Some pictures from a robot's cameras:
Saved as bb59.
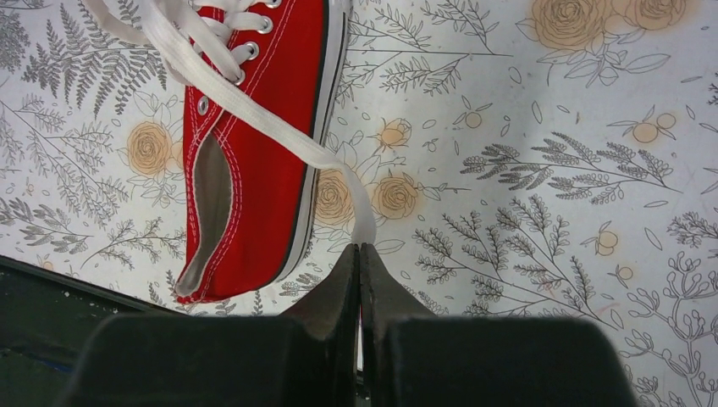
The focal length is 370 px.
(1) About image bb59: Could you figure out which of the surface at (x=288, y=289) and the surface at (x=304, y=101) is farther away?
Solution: The surface at (x=288, y=289).
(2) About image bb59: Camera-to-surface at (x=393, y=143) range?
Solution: 22.7 cm from the camera.
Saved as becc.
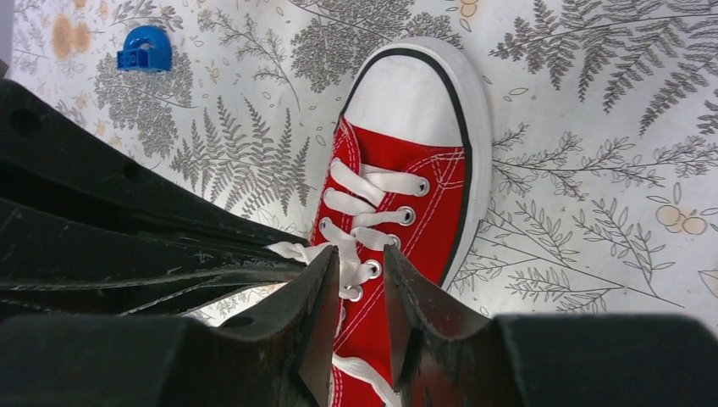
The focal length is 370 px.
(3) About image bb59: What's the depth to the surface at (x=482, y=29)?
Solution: Estimated at 21.2 cm.
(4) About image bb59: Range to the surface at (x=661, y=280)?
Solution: Estimated at 19.5 cm.
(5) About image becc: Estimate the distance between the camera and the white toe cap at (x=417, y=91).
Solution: Around 17.3 cm.
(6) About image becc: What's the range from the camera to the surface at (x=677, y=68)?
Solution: That's 16.2 cm.
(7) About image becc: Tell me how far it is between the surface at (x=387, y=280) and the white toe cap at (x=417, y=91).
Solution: Roughly 9.2 cm in a straight line.
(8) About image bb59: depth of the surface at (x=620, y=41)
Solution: The depth is 19.5 cm.
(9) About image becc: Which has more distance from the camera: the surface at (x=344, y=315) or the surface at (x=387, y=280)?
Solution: The surface at (x=344, y=315) sits farther back.
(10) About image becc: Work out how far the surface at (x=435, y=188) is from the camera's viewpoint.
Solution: Around 18.0 cm.
